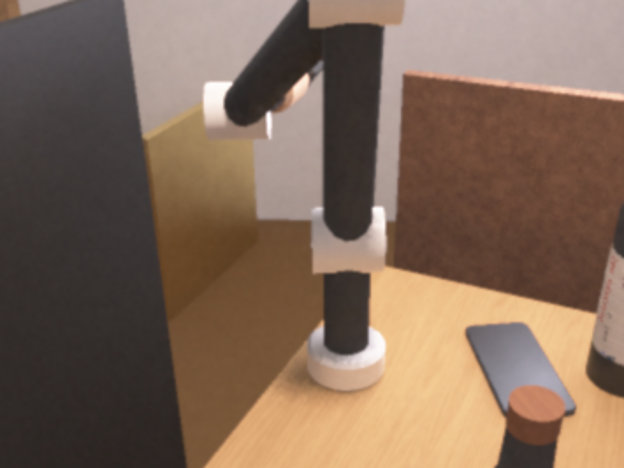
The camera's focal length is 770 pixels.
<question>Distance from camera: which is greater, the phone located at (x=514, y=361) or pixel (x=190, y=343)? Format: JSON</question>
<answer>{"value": "pixel (x=190, y=343)"}</answer>
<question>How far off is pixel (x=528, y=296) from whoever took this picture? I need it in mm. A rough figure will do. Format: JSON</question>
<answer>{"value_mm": 1074}</answer>
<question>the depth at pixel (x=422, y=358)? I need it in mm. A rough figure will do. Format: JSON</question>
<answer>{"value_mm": 827}</answer>
